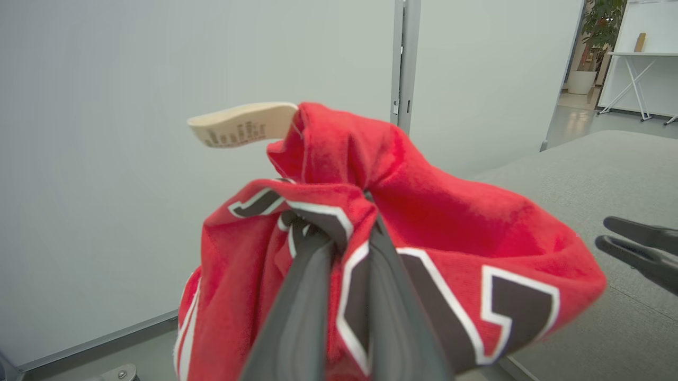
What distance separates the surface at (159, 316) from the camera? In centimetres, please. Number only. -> 57.8
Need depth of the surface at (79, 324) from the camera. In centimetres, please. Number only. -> 49.2
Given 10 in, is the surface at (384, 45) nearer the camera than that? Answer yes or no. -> no
